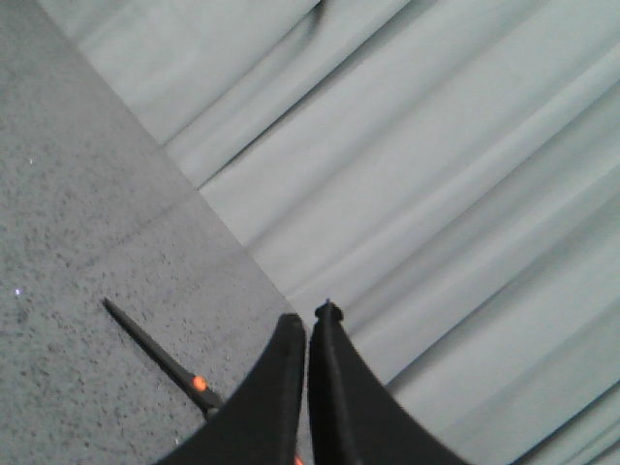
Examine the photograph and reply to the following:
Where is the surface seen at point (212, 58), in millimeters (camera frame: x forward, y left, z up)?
(580, 118, 187)

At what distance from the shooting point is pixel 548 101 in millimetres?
633

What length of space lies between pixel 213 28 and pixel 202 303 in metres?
0.346

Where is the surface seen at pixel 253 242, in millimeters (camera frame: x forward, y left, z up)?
(654, 79, -40)

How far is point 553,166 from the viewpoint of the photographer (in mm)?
667

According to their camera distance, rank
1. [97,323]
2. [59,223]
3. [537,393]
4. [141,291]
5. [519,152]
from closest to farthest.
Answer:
1. [97,323]
2. [59,223]
3. [141,291]
4. [519,152]
5. [537,393]

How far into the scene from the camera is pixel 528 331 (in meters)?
0.680

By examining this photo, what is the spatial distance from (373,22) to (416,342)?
17.07 inches

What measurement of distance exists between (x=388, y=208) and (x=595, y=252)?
30.2 centimetres

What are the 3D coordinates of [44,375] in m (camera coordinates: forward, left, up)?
(0.211, 0.117, -0.071)

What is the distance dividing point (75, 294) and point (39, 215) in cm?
5.7

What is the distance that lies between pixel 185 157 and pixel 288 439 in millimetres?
577

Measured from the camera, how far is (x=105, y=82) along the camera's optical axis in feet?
1.951

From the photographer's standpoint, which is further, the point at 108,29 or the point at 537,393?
the point at 537,393

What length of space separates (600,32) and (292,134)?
420 millimetres

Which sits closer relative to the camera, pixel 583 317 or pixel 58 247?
pixel 58 247

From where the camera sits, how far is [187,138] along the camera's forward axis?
0.611m

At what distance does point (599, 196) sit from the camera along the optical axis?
25.37 inches

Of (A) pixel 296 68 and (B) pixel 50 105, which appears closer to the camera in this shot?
(B) pixel 50 105

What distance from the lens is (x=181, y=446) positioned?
0.064 metres

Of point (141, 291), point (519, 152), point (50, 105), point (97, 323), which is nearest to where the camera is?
point (97, 323)

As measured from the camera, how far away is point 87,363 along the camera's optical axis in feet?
0.787

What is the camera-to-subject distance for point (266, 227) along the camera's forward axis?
2.130 feet
